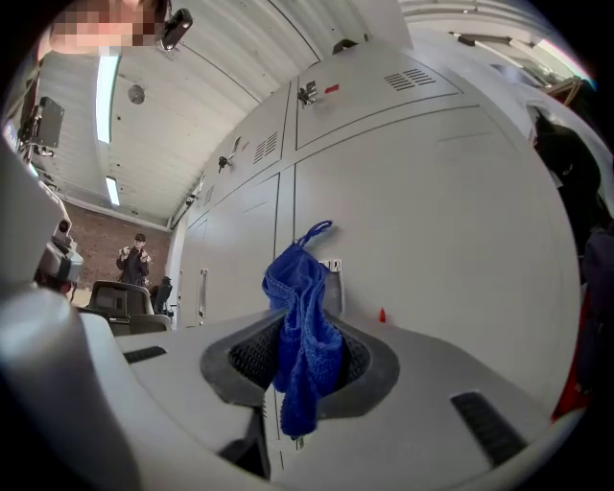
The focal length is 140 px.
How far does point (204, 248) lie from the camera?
1.096ft

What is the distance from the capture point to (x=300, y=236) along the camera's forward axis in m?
0.165

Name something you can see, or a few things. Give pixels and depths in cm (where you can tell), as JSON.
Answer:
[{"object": "door handle", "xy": [335, 285], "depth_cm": 13.0}, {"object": "person", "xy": [135, 262]}, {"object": "cloth", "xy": [299, 298], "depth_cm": 9.9}]

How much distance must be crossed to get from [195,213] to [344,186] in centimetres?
59.9

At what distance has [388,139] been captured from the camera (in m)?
0.127

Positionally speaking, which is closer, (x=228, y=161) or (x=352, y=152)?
(x=352, y=152)

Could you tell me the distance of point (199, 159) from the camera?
1.742 m

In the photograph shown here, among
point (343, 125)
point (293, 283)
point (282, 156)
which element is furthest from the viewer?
point (282, 156)

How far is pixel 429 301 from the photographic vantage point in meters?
0.084

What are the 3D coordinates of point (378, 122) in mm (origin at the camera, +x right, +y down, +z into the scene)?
(89, -148, 137)

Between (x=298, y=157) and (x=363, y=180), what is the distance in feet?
0.376

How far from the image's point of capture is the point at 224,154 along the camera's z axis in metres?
0.456

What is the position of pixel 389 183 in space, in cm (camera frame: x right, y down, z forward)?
(7.9, -5.5, 12.0)

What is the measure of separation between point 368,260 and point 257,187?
8.74 inches

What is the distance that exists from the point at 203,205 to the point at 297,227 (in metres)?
0.451

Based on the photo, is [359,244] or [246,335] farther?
[359,244]

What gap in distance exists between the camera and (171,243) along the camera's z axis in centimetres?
325.7

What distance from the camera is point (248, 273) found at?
0.670ft
